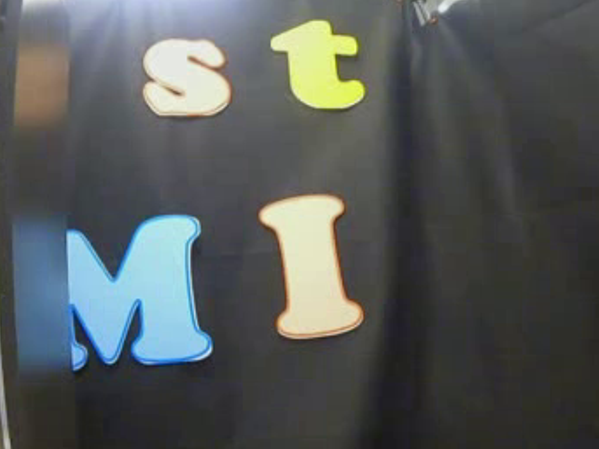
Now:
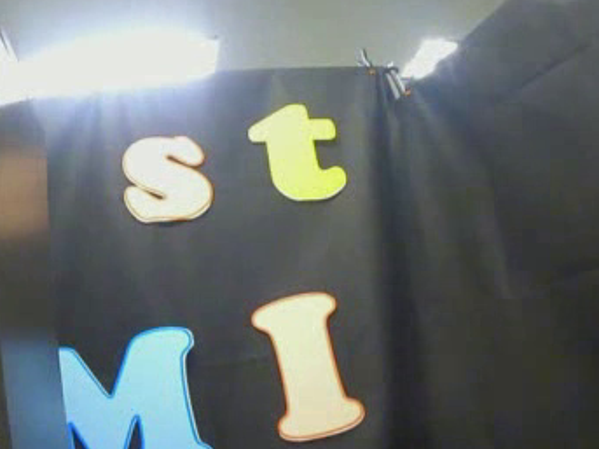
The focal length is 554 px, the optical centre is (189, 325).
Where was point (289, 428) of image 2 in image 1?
[287, 326]
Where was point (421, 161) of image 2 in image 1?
[440, 83]
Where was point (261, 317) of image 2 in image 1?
[268, 214]
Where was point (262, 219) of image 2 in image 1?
[278, 122]
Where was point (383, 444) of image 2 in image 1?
[379, 350]
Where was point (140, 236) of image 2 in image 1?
[155, 128]
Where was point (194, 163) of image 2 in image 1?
[215, 65]
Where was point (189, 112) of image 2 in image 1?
[213, 18]
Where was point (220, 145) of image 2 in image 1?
[242, 51]
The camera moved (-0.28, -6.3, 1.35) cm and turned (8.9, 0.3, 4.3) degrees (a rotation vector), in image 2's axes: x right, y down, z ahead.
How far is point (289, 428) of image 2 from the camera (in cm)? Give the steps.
Same point in image 1: (287, 326)
Lens distortion: too large to triangulate
Depth ~ 91.4 cm
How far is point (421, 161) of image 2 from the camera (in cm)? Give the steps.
Same point in image 1: (440, 83)
Lens distortion: too large to triangulate
Depth ~ 97.6 cm
